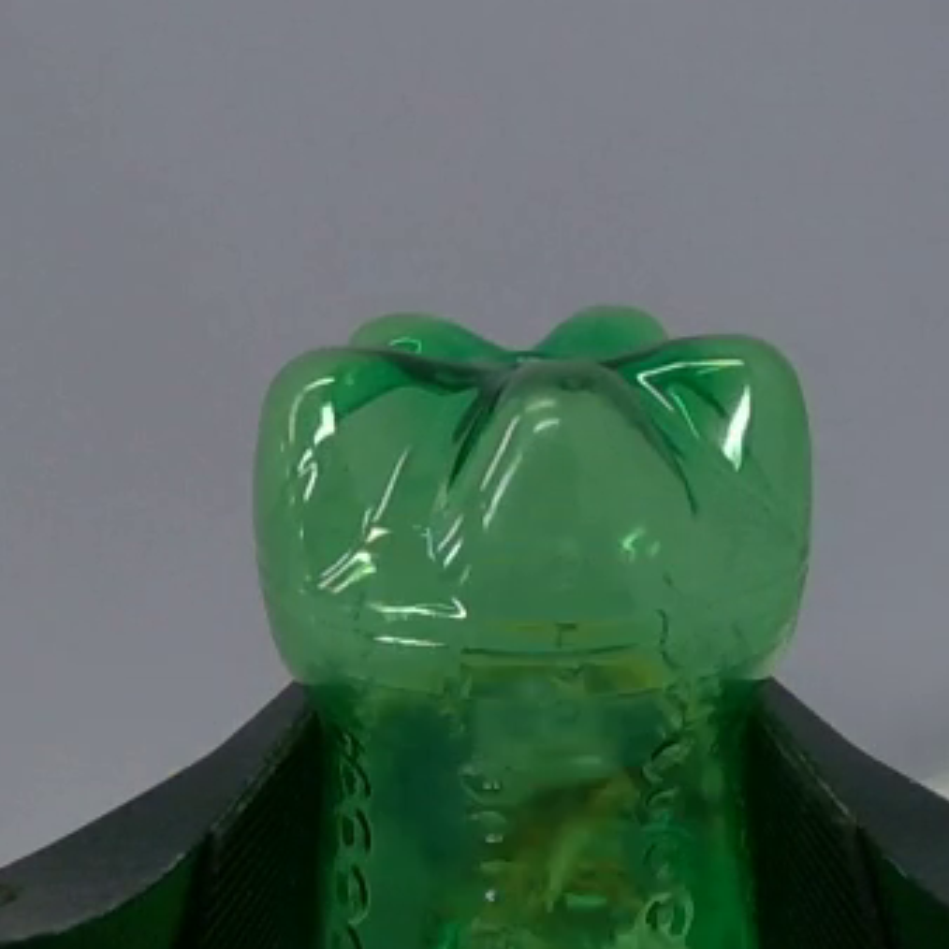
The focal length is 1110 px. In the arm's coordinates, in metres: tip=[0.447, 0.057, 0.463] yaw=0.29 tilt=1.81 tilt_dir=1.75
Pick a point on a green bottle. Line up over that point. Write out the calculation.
Green bottle: pixel (537, 554)
Where the gripper would land: (540, 669)
Offset right in the image ≈ 0.013 m
Offset up in the image ≈ -0.016 m, ignoring height (the point only appears above the landing spot because of the viewpoint)
Image right, in the arm's axes = (cos(yaw), sin(yaw)) = (cos(0.29), sin(0.29)) = (0.958, 0.286)
Image up, in the arm's axes = (-sin(yaw), cos(yaw)) = (-0.286, 0.958)
Move = offset right * image right + offset up * image up = 0.013 * (0.958, 0.286) + (-0.016) * (-0.286, 0.958) = (0.017, -0.012) m
Target = tip + move = (0.447, 0.057) + (0.017, -0.012) = (0.464, 0.045) m
Distance to move = sqrt(0.017^2 + (-0.012)^2) = 0.021 m
Already lined up (within 0.02 m)? 0.021 >= 0.02, so no
